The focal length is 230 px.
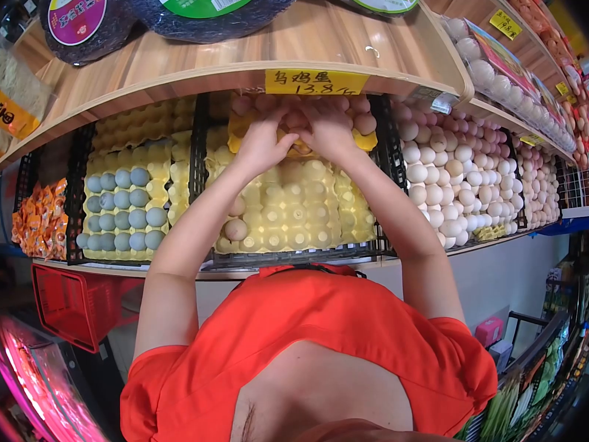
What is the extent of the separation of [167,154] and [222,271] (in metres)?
0.305

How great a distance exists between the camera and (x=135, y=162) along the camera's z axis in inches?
17.39

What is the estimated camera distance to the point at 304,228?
0.489 meters

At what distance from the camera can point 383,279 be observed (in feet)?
1.638

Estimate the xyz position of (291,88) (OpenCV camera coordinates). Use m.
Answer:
(-0.002, -0.139, 0.211)

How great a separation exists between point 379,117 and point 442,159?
0.625ft

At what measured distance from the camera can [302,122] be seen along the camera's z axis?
14.15 inches

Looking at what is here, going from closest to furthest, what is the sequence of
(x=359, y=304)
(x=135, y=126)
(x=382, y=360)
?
1. (x=382, y=360)
2. (x=359, y=304)
3. (x=135, y=126)

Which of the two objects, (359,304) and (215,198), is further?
(215,198)

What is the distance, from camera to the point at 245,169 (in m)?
0.306

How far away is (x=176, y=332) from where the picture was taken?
0.202m

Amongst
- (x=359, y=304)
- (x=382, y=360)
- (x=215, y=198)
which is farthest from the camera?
(x=215, y=198)

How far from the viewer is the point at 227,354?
0.180 m

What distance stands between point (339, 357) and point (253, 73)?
0.280m

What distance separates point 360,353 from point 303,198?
14.33 inches

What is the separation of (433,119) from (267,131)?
0.441 metres

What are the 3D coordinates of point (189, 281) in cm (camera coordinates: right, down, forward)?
(-15.2, 8.9, 29.7)

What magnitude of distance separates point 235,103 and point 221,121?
113mm

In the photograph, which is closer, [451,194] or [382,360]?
[382,360]

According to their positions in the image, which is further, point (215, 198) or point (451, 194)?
point (451, 194)

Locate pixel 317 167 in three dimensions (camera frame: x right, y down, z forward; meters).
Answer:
(0.048, -0.112, 0.469)

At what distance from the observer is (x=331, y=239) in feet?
1.604

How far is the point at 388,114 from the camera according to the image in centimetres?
43.3
